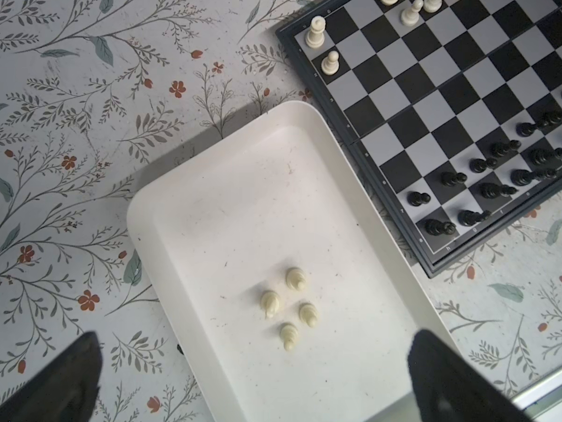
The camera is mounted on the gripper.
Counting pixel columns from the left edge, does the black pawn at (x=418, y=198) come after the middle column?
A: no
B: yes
B
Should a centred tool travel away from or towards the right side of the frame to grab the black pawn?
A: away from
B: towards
B
